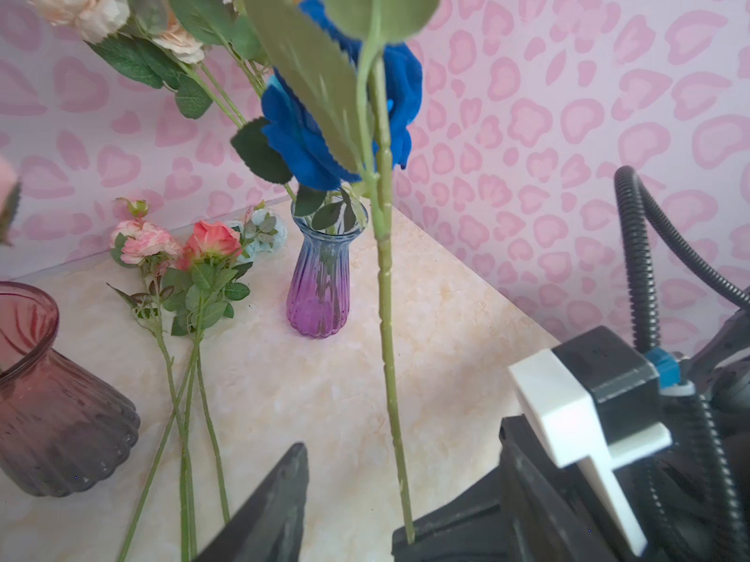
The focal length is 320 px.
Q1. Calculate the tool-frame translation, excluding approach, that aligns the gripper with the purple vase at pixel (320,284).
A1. 112 mm left / 122 mm down.

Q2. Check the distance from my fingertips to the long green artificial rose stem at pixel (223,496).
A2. 392 mm.

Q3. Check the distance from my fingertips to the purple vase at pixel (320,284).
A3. 386 mm.

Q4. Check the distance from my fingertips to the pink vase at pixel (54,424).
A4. 368 mm.

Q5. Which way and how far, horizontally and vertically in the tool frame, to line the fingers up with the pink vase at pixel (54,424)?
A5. 307 mm left / 146 mm down.

